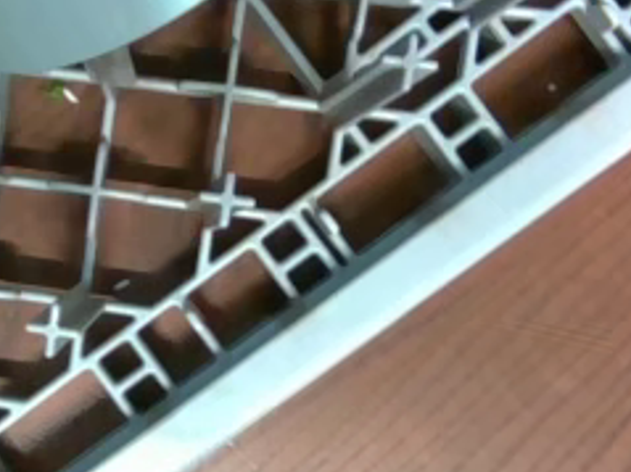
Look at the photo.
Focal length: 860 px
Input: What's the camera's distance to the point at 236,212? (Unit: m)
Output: 0.285 m.
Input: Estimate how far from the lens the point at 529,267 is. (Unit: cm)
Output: 31.6 cm.
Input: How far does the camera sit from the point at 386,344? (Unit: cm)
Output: 30.9 cm.
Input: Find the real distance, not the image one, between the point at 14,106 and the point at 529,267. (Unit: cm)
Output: 18.4 cm.
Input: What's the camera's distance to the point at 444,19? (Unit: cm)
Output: 29.0 cm.
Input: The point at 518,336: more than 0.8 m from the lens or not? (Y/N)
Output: N.
